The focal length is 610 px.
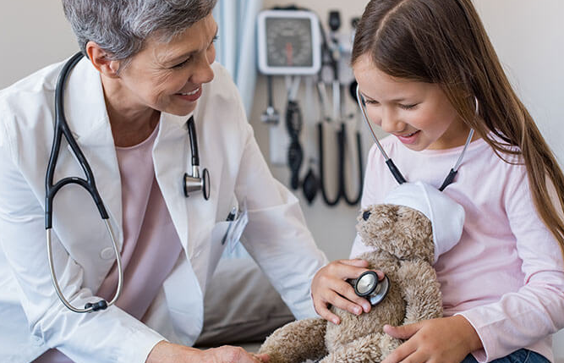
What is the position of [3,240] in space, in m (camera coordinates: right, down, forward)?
(-0.54, 0.11, 1.17)

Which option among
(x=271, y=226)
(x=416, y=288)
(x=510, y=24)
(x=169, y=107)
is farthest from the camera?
(x=510, y=24)

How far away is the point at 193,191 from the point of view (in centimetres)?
129

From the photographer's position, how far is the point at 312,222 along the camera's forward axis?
2.37 m

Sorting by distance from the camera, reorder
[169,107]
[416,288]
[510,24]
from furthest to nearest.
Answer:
[510,24]
[169,107]
[416,288]

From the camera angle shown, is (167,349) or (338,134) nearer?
(167,349)

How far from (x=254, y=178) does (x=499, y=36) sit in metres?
1.11

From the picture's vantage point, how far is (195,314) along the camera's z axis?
1.35 metres

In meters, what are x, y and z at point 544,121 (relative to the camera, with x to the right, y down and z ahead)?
(0.75, -0.17, 1.72)

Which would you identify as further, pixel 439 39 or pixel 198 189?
pixel 198 189

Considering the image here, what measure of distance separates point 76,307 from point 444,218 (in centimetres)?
71

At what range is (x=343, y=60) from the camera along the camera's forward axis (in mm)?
2321

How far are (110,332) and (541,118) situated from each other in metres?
1.31

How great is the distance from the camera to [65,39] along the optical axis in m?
1.88

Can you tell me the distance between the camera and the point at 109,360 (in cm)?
115

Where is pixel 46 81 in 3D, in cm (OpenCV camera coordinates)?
(-47, -20, 121)

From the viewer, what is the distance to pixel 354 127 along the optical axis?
2374 mm

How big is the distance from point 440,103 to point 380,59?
0.40 ft

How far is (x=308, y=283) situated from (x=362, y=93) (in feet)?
1.75

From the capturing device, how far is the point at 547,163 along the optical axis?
1.01 meters

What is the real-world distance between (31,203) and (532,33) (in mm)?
1495

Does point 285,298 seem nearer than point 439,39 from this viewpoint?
No

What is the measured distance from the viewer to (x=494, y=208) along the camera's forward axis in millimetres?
1032
